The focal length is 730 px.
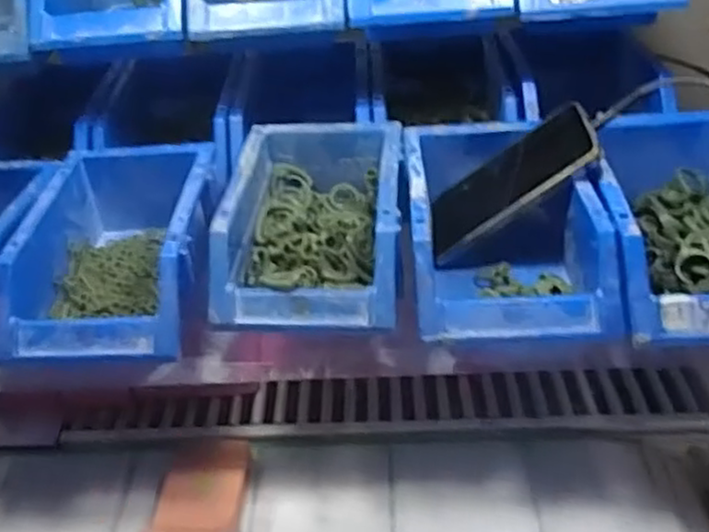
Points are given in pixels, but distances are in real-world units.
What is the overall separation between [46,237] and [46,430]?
170 mm

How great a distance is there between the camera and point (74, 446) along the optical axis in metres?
0.583

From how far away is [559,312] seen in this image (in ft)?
1.500

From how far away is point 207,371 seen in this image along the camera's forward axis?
49.5 centimetres

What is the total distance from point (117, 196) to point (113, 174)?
0.021 meters

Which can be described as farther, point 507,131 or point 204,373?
point 507,131

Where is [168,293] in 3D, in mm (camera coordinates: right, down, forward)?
(-118, 15, 459)

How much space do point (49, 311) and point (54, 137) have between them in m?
0.267

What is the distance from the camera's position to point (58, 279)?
524 millimetres

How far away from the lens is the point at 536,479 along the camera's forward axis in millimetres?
530

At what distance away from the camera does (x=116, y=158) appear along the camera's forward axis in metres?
0.571

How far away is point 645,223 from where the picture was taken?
52.1 cm

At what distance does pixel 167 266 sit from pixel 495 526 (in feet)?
0.885

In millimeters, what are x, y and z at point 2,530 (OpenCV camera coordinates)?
(-246, 180, 528)

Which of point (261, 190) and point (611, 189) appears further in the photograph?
point (261, 190)

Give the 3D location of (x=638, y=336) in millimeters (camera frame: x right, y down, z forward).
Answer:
(165, 38, 446)

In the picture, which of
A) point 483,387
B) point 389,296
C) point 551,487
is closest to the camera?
point 389,296

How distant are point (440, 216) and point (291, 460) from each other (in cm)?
21.2

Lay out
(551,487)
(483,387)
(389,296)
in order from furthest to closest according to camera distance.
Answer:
1. (483,387)
2. (551,487)
3. (389,296)

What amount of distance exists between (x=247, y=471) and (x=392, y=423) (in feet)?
0.381

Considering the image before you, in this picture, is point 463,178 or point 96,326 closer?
point 96,326

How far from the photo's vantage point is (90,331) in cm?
46.8

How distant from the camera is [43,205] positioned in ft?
1.672
